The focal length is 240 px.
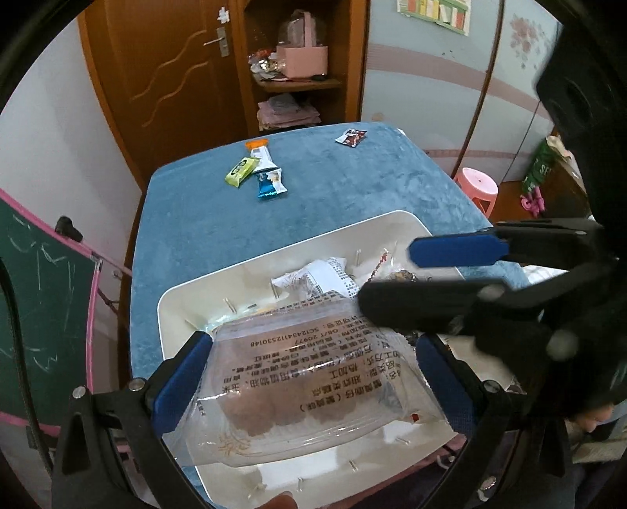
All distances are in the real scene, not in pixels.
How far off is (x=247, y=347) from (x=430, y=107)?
1.234 metres

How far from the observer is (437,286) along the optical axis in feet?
0.217

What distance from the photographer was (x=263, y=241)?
1.199ft

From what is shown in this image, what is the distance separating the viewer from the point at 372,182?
17.30 inches

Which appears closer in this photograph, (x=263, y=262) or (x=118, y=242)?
(x=263, y=262)

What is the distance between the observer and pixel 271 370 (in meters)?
0.082

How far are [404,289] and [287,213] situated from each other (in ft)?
1.124

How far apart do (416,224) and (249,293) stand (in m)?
0.221

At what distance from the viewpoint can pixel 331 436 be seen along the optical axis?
0.076 metres

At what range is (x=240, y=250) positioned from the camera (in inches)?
14.02

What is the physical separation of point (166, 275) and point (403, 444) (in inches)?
16.00

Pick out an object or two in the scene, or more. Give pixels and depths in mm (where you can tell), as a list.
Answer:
- clear snack bag [310, 384]
- pink stool [478, 188]: 1029 mm
- white wrapper [321, 276]: 232 mm
- blue-covered table [353, 188]: 428 mm
- white bin [173, 313]: 233 mm

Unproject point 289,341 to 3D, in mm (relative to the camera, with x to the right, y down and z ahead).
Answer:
(-9, 32, 96)

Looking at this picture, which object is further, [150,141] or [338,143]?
[150,141]

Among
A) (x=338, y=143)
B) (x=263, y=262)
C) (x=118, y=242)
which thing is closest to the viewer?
(x=263, y=262)

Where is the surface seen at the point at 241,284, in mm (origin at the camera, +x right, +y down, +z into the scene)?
(-80, 22, 265)

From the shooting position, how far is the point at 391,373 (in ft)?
0.273

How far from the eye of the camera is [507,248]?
9.8 centimetres
